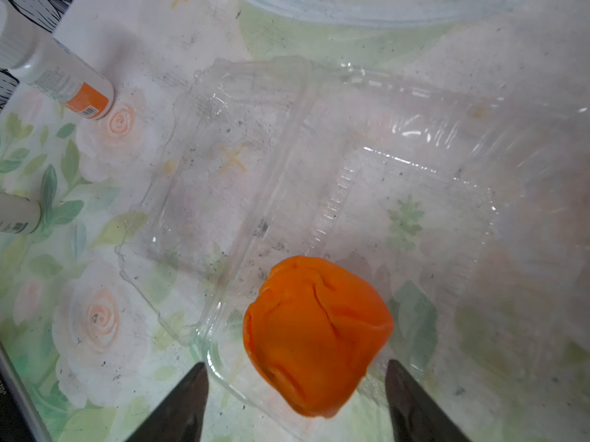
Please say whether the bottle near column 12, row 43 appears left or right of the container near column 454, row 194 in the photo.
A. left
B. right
A. left
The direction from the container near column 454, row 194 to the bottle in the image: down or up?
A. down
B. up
B. up
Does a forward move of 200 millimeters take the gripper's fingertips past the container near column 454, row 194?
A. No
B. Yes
B. Yes
